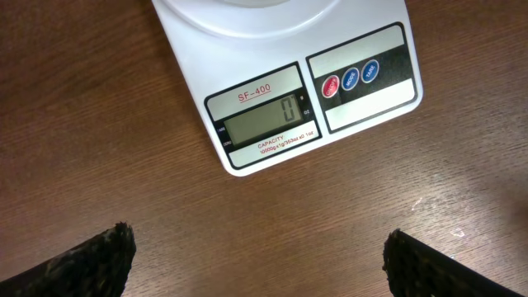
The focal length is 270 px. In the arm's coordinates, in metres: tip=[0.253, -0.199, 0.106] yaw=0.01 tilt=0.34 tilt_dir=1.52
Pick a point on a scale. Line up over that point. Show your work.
Scale: pixel (299, 66)
Where the gripper would land: (259, 175)
Offset right in the image ~ 0.027 m
Offset up in the image ~ 0.080 m
Image right, in the arm's axes = (cos(yaw), sin(yaw)) = (cos(0.01), sin(0.01)) = (1.000, 0.010)
Image up, in the arm's axes = (-sin(yaw), cos(yaw)) = (-0.010, 1.000)
Move = offset right * image right + offset up * image up = 0.027 * (1.000, 0.010) + 0.080 * (-0.010, 1.000) = (0.026, 0.080) m
Goal = tip + move = (0.253, -0.199) + (0.026, 0.080) = (0.279, -0.119) m
Distance to move = sqrt(0.026**2 + 0.080**2) = 0.084 m
Lined up to begin with (within 0.02 m)? 0.084 >= 0.02, so no
